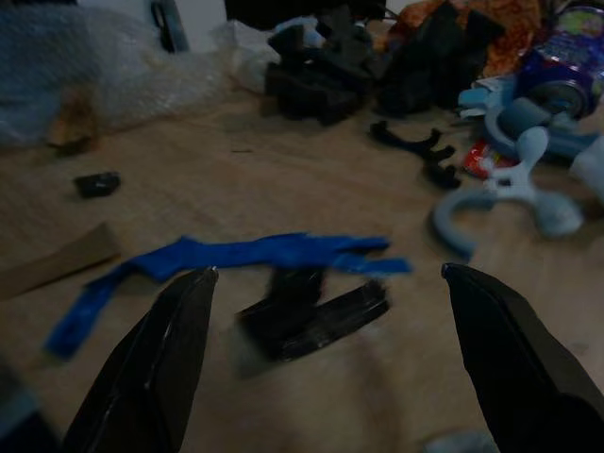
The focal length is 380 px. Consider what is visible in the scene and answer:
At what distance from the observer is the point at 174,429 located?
0.234 feet

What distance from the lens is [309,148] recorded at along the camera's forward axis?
339 mm

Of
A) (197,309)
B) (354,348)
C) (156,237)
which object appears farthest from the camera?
(156,237)

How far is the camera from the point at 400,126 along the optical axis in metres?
0.355

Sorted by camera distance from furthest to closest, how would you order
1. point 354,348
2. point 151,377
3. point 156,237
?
point 156,237
point 354,348
point 151,377

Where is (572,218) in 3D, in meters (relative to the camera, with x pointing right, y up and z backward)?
(0.154, 0.002, -0.215)

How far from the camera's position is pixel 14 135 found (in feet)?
1.227

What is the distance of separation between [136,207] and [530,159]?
0.288 metres

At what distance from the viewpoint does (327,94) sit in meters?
0.364

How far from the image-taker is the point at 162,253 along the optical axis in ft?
0.758

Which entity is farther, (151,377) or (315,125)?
(315,125)

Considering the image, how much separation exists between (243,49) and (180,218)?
25.5 centimetres

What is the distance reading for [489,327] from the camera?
0.267 feet

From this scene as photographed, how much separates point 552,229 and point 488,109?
0.547 feet

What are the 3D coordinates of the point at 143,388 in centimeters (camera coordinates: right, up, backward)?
(-2.6, -2.8, -6.3)

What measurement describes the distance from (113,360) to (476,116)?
0.366 metres

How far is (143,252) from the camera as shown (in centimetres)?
24.4

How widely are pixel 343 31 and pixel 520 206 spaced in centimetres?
24.4

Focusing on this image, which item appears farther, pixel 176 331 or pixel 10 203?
pixel 10 203

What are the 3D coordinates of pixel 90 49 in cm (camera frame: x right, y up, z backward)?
(-21.6, 17.6, -38.7)

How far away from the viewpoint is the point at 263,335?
17.0cm

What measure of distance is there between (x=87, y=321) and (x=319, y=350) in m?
0.122

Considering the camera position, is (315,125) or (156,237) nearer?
(156,237)
